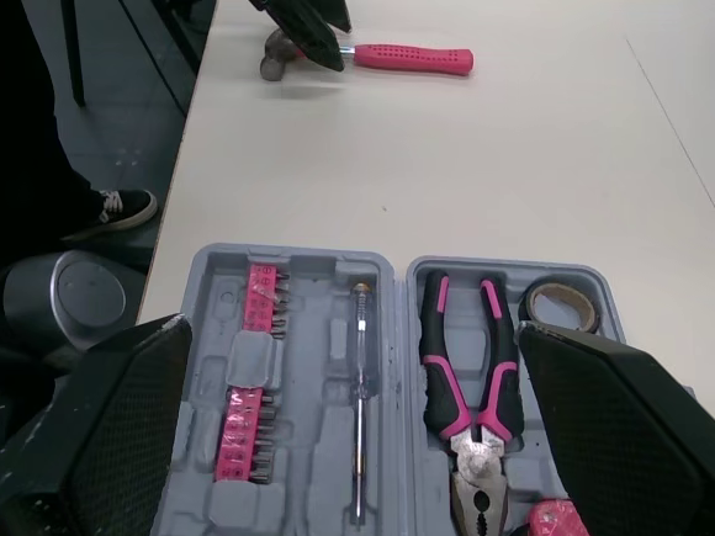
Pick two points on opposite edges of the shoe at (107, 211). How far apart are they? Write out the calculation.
Physical size ≈ 8.9 cm
Edges: (103, 192), (112, 230)
Size in pixels = sqrt((112 - 103)^2 + (230 - 192)^2) = 39 px
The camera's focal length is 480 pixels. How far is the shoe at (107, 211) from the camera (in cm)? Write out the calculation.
Distance from the camera = focal length * physical size / size in pixels = 480 * 8.9 / 39 = 109.5 cm
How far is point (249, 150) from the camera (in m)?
0.36
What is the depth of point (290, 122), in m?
0.38
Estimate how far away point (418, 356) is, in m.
0.26
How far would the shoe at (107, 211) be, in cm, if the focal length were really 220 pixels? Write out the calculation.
Distance from the camera = focal length * physical size / size in pixels = 220 * 8.9 / 39 = 50.2 cm
